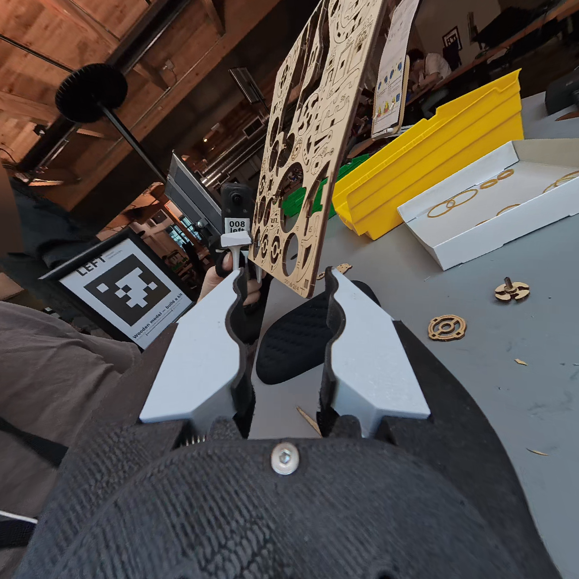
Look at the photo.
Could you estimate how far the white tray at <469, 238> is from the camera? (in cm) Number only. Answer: 24.8
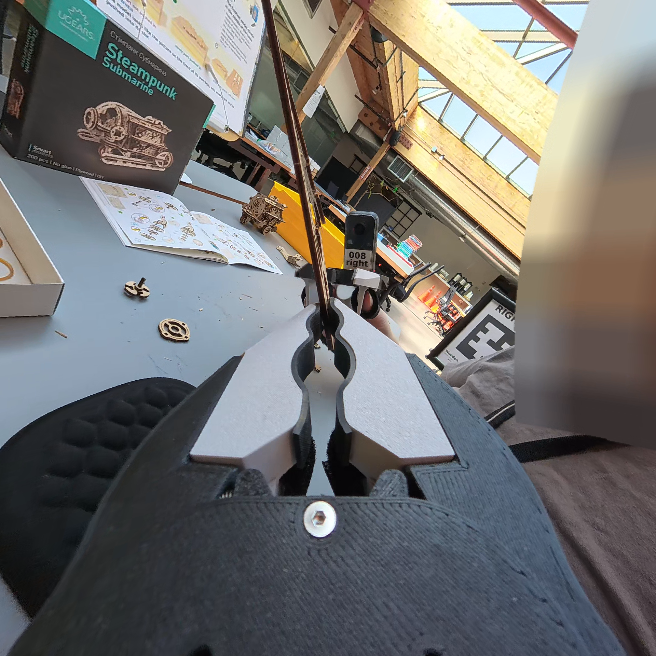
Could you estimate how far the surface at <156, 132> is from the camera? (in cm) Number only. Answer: 38.1
